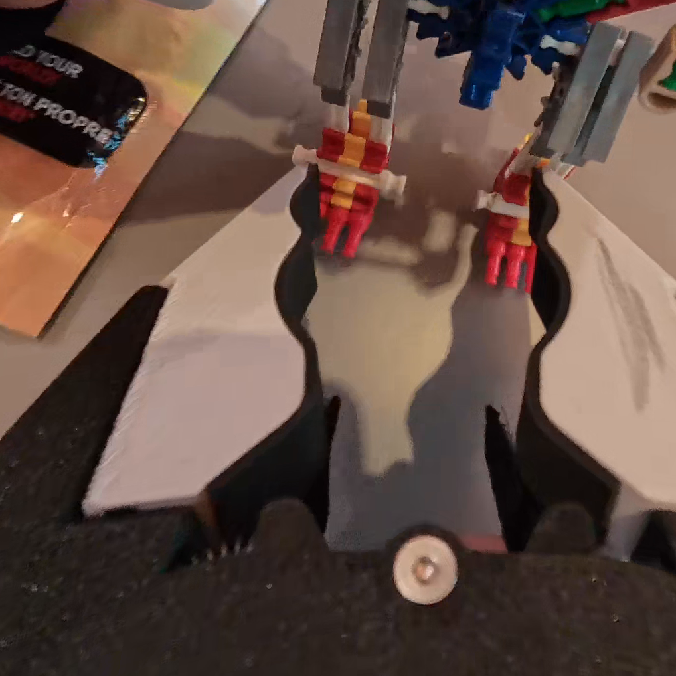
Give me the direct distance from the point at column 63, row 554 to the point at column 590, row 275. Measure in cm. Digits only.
8.2
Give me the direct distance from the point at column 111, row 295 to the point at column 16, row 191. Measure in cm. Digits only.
3.9
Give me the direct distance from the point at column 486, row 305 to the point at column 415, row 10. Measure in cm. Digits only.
9.2
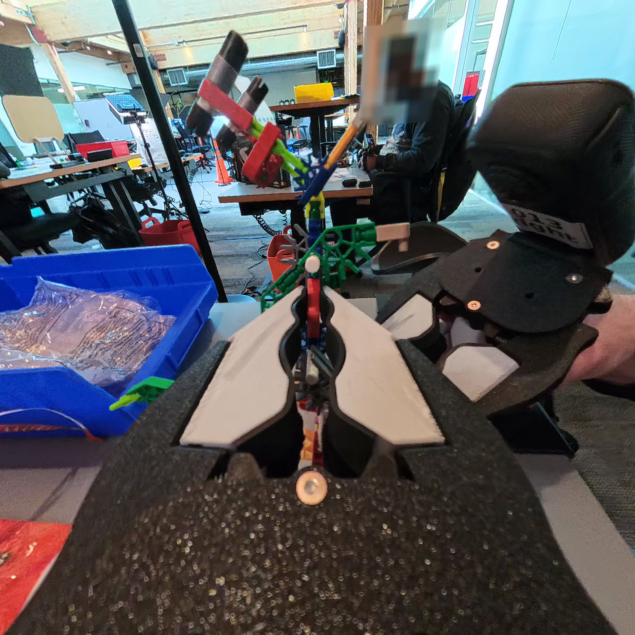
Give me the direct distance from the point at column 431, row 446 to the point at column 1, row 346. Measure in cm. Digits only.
38.6
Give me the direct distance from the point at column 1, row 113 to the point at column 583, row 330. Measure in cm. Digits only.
714.0
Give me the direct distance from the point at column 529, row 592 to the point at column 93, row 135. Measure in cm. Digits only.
411.5
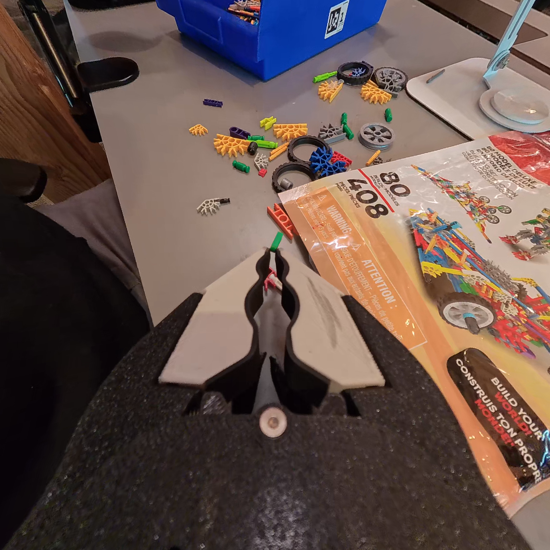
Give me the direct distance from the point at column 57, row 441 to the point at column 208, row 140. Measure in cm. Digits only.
28.1
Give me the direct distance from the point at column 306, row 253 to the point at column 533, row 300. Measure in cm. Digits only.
17.1
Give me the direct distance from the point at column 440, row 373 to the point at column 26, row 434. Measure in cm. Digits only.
24.9
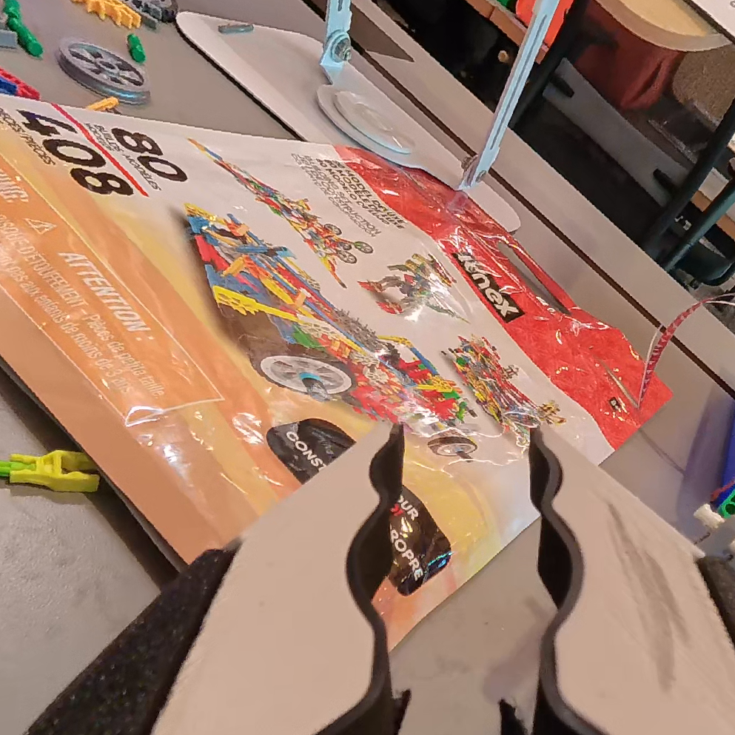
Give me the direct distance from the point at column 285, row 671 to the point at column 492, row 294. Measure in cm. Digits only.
32.6
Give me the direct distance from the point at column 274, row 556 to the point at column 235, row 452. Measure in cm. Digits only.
9.6
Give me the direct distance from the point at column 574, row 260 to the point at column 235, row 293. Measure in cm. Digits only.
35.7
